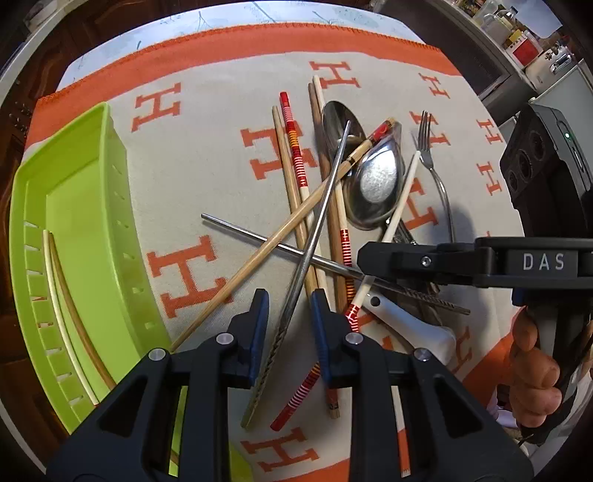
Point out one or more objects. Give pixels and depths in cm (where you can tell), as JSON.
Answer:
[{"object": "metal chopstick", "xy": [315, 237], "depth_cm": 14.2}, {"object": "green tray", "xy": [74, 207]}, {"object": "cloth-covered worktop", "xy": [208, 178], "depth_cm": 14.7}]

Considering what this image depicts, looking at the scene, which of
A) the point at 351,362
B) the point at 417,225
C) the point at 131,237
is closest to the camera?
the point at 351,362

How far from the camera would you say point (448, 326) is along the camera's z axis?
15.2 centimetres

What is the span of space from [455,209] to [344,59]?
20.1 centimetres

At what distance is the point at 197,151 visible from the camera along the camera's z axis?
5.88 inches

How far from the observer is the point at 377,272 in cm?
11.8

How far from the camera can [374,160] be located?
14.7 cm

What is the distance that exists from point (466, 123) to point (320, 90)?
0.229 metres

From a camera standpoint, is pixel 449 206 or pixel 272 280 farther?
pixel 449 206

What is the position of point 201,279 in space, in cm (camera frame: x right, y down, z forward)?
(-5.6, 2.9, 13.3)

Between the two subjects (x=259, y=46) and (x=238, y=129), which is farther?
(x=259, y=46)

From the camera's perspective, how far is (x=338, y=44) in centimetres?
20.6

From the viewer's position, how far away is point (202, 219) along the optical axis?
0.461 ft

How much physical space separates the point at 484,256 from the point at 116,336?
211 millimetres

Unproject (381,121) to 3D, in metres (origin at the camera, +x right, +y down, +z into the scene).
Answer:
(0.085, -0.104, 0.183)

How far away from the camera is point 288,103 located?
16.6cm

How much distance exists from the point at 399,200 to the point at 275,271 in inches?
4.09

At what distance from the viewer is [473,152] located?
0.682 feet
